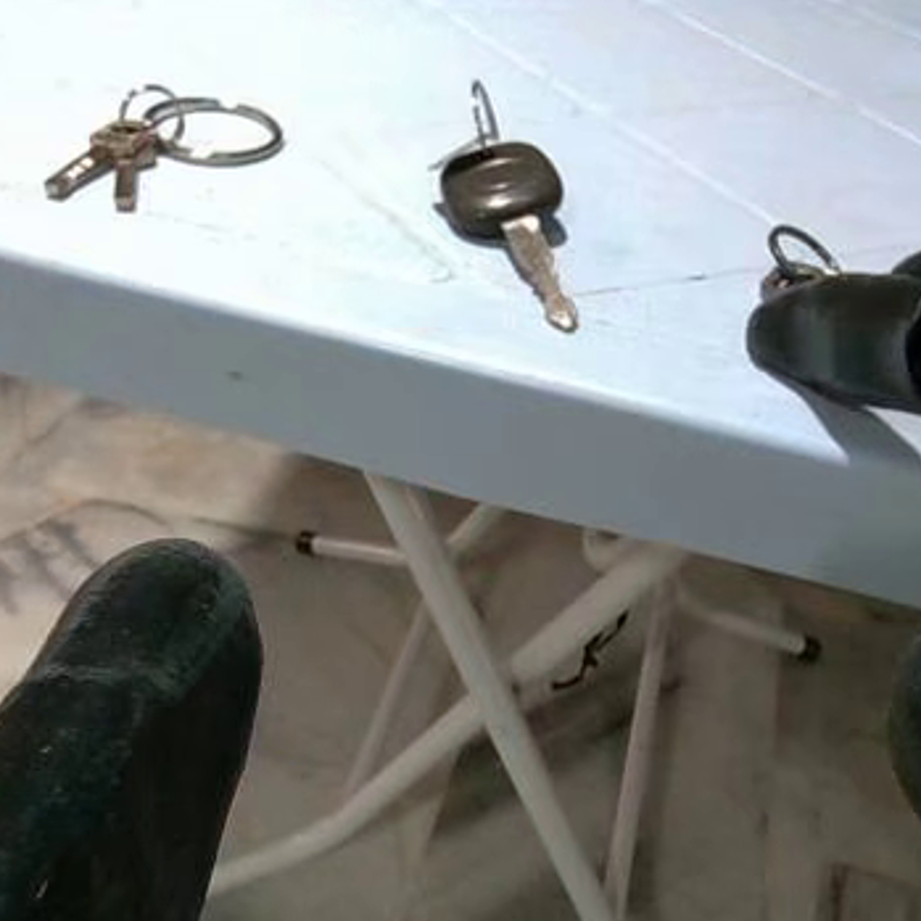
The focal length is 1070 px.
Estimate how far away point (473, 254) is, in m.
0.297
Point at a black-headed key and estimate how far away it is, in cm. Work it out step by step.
Pixel: (502, 186)
Endpoints: (489, 238), (559, 174)
Size in the image = sqrt((559 - 489)^2 + (238 - 174)^2) = 95 px
Actual size ≈ 2.8 cm
Distance from the camera = focal length * actual size / size in the image = 1070 * 2.8 / 95 = 31.5 cm
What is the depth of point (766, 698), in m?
1.070
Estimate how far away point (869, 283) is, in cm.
23.2
